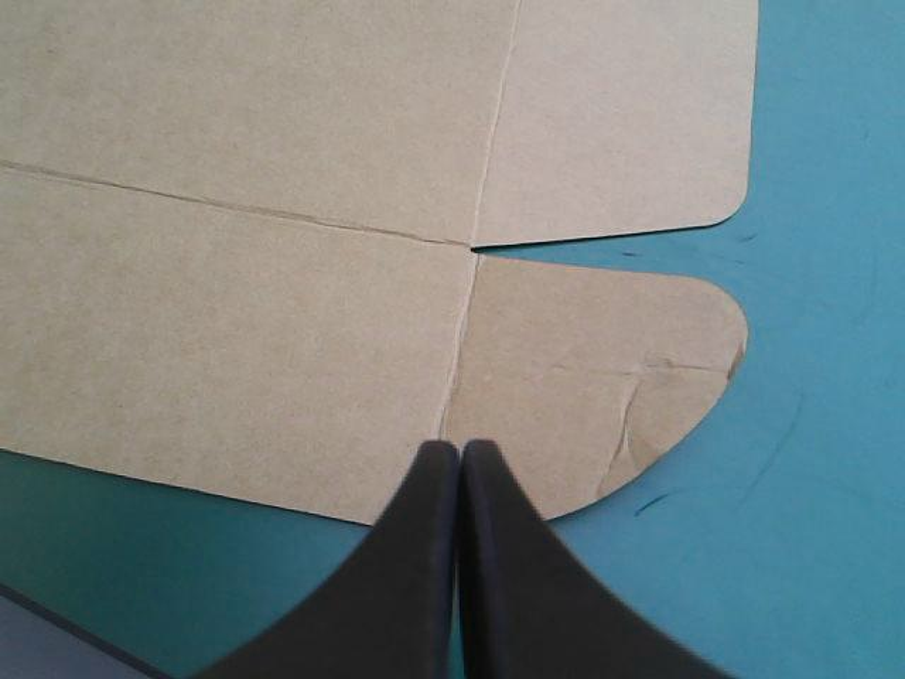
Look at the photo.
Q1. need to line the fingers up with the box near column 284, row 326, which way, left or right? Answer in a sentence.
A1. For the box near column 284, row 326, it's left.

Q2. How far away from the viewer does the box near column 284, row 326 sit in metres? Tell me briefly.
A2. About 0.238 m.

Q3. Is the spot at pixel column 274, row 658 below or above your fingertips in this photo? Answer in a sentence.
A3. In the photo, the spot at pixel column 274, row 658 is below the fingertips.

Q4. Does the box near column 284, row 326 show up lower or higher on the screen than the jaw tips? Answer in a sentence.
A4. The box near column 284, row 326 is higher in the photo.

